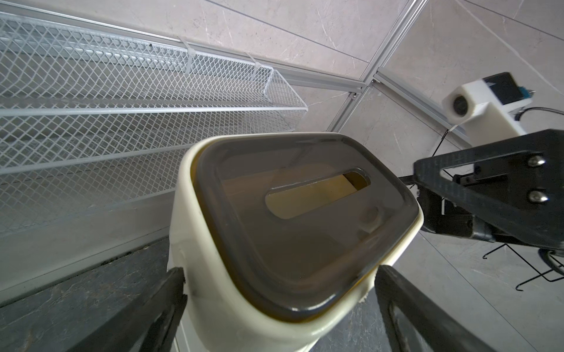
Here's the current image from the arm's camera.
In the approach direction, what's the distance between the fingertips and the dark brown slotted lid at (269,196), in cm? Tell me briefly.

Approx. 3.9 centimeters.

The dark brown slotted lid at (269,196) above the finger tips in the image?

Yes.

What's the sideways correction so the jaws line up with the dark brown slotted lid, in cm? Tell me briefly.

Approximately 0.8 centimeters to the left.

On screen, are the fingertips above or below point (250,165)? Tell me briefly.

The fingertips appear below point (250,165) in the image.

